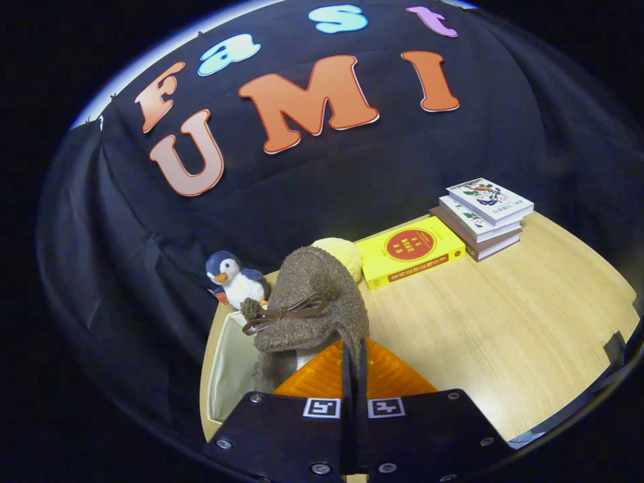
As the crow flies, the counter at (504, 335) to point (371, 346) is 333 mm.
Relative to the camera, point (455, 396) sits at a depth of 52 mm.
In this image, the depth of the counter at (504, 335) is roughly 249 mm.
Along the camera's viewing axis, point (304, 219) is 741 mm out.
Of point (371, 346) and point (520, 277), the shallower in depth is point (371, 346).
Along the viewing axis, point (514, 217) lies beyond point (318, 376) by 297 mm.
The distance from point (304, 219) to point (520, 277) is 662 mm.
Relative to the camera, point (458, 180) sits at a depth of 651 mm.
